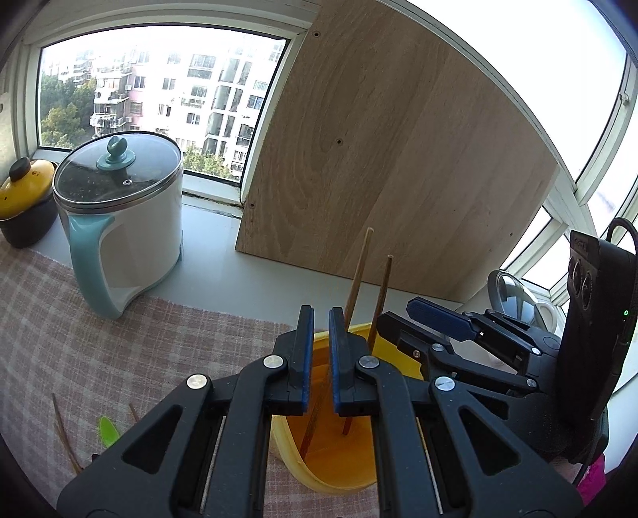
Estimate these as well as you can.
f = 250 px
Query: Work out how far the surface at <499, 237> is from the camera's viewpoint. [inches] No need to be exact. Spell it out.
Result: Sixteen inches.
Query: Based on this photo, what's the distance between the surface at <187, 138> and the surface at <378, 263>, in inches? No need to be exact. Spell it out.
Result: Sixteen inches.
Query: Would you say the surface at <187, 138> sits under 8 inches away from the camera?
Result: No.
Query: Find the distance between the surface at <378, 263> and the camera. [inches] No need to be exact. Spell it out.
Result: Sixteen inches.
Query: For this image, determine the depth of the surface at <345, 291>. [inches] No need to be exact. Spell it out.
Result: Sixteen inches.
